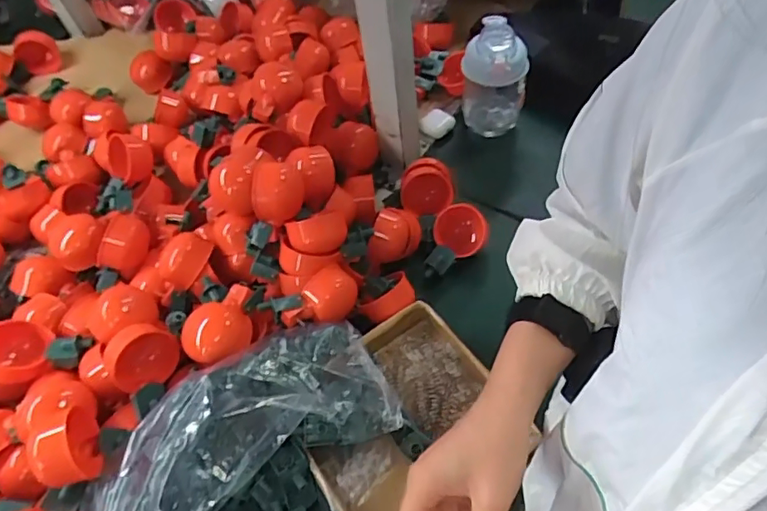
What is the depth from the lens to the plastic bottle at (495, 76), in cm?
74.3
